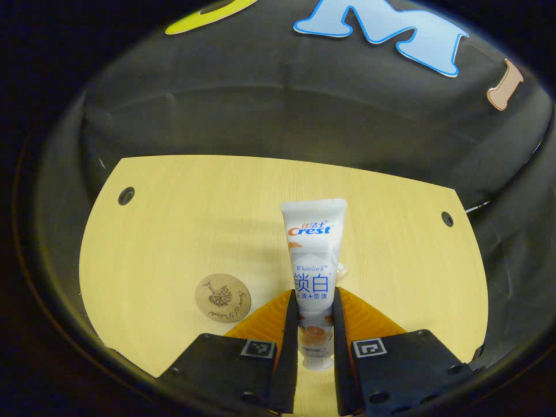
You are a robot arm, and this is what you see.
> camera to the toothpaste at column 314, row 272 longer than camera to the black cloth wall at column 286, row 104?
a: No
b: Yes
a: No
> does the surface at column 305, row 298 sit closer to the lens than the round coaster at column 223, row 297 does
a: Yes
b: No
a: Yes
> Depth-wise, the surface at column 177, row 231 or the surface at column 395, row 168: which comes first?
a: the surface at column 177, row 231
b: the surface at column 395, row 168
a: the surface at column 177, row 231
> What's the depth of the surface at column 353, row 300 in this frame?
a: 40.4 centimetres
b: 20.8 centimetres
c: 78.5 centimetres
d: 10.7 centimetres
d: 10.7 centimetres
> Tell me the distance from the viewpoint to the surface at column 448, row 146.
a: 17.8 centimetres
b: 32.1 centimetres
b: 32.1 centimetres
